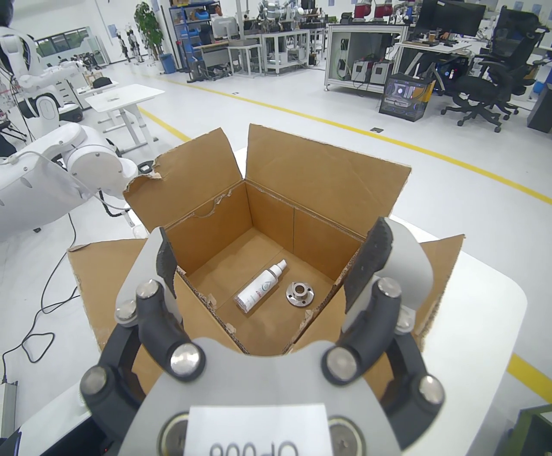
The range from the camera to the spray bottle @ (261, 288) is 0.42 m.
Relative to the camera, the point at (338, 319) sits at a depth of 0.24 m.
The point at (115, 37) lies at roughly 4.83 m from the camera.
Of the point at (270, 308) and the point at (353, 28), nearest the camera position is the point at (270, 308).
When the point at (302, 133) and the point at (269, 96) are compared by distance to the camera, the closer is the point at (302, 133).
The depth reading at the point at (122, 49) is 4.99 m.
